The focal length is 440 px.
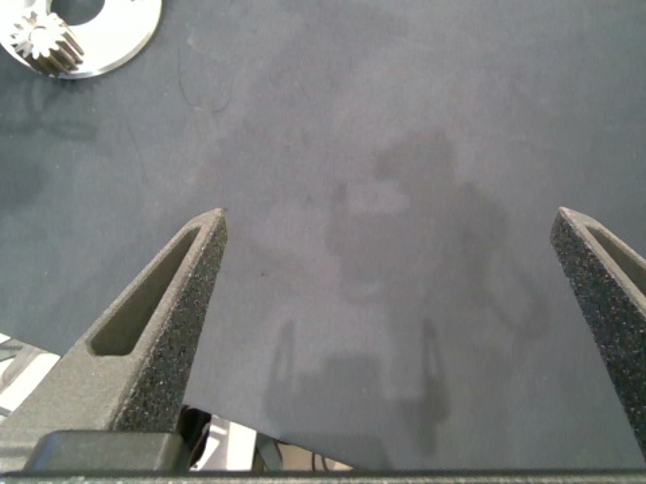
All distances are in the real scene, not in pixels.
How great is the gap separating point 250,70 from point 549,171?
26.0 cm

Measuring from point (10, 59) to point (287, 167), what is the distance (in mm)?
256

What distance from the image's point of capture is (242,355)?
1.054 feet

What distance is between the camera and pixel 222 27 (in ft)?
1.250

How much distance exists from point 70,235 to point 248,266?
0.461ft

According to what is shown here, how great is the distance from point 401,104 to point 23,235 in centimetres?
31.6

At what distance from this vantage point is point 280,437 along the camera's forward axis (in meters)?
0.307

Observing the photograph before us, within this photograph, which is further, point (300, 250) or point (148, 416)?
point (300, 250)

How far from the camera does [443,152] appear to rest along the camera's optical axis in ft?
1.141

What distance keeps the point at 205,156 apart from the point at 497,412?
29.4 centimetres

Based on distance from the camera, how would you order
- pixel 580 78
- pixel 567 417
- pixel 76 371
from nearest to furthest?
pixel 76 371 → pixel 567 417 → pixel 580 78

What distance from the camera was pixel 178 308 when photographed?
0.094 meters

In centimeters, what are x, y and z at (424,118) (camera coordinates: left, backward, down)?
(-8.4, -35.5, -10.1)

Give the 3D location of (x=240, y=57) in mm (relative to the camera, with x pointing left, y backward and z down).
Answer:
(70, -374, -157)

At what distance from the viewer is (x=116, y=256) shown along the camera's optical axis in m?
0.342

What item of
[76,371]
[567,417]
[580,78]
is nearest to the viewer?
[76,371]

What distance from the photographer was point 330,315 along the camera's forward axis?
0.325 meters

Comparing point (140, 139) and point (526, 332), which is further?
point (140, 139)

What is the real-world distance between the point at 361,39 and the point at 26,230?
311 mm

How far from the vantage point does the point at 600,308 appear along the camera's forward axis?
97 mm

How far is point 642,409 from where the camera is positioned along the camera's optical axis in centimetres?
8.3

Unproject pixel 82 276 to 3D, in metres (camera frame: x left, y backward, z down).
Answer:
(0.181, -0.340, 0.026)

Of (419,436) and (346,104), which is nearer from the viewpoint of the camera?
(419,436)
